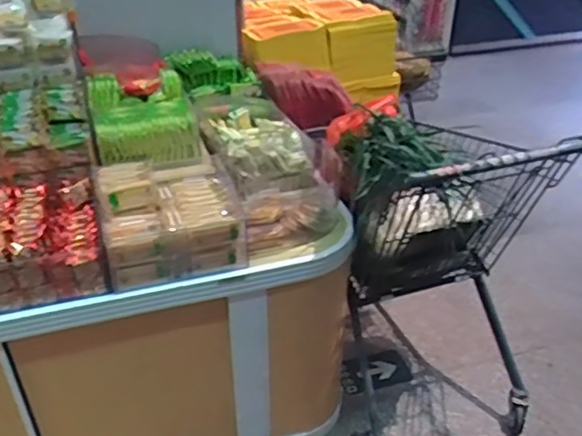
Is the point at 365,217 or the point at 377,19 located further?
the point at 377,19

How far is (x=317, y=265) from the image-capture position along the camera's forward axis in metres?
1.408

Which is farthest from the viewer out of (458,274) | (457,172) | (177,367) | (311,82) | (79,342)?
(311,82)

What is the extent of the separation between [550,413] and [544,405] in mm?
27

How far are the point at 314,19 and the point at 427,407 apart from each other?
4.646ft

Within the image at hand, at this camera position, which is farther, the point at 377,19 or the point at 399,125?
the point at 377,19

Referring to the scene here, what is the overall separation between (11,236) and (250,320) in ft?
1.886

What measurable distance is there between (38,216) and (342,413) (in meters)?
1.095

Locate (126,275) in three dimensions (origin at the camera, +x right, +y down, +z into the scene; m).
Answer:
(-0.353, 0.123, 1.287)

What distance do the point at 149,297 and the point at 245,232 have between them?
26.0 centimetres

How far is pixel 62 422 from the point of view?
1.498m

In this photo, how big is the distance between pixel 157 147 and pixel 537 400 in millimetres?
1320

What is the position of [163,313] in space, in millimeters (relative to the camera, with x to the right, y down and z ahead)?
(-297, 221, 1391)

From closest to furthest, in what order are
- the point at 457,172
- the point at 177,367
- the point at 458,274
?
the point at 457,172
the point at 177,367
the point at 458,274

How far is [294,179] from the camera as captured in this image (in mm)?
1660

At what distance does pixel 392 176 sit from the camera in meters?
1.240

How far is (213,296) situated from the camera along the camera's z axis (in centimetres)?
139.4

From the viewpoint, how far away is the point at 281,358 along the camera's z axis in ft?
5.190

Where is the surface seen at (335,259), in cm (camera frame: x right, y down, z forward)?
(10.6, 10.0, 143.1)

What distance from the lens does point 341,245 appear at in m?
1.412

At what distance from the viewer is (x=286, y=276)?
139.9 centimetres

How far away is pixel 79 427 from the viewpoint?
1526mm
